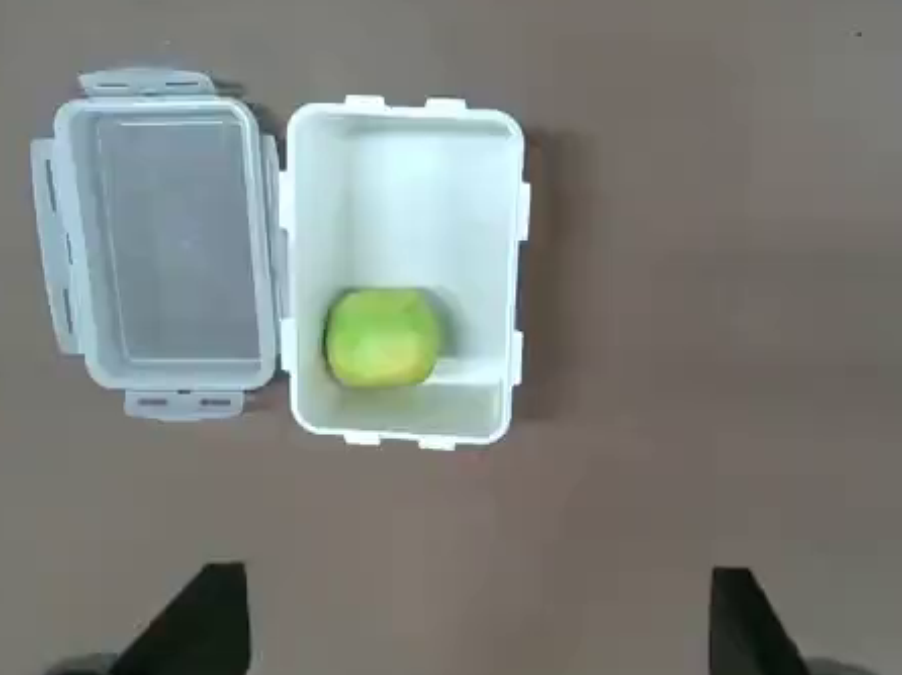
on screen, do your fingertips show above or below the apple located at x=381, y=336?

below

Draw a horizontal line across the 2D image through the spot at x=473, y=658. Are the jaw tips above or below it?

above

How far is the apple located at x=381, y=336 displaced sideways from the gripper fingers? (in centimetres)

9.7 centimetres left

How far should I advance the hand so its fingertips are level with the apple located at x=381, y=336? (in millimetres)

around 382 millimetres

